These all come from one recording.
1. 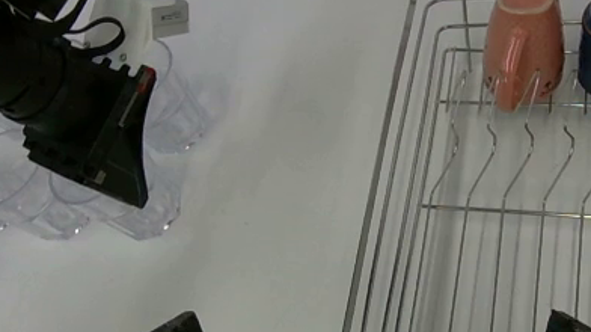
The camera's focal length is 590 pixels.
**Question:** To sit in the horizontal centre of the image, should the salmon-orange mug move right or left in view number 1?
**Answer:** Left.

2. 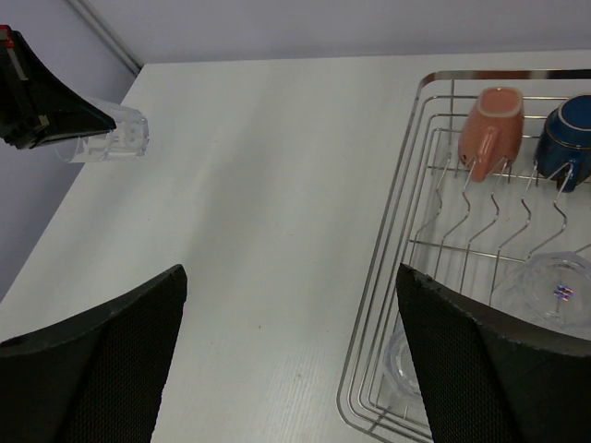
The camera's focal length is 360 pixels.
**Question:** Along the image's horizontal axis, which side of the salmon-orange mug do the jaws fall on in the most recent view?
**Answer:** Left.

